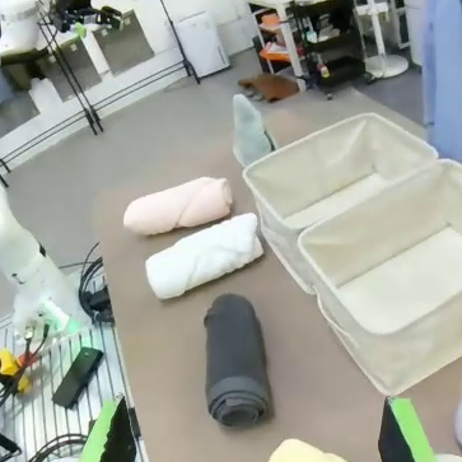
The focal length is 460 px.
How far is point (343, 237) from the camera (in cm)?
67.4
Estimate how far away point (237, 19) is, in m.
4.02
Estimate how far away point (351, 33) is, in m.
2.83
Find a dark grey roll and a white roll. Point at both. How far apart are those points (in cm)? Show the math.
Dark grey roll: pixel (238, 388), depth ≈ 57.7 cm
White roll: pixel (215, 251), depth ≈ 79.4 cm
Offset across the image ≈ 19.4 cm
Depth offset = 79.4 - 57.7 = 21.7 cm
Total distance = sqrt(offset across the image^2 + depth offset^2) = sqrt(19.4^2 + 21.7^2) = 29.1 cm
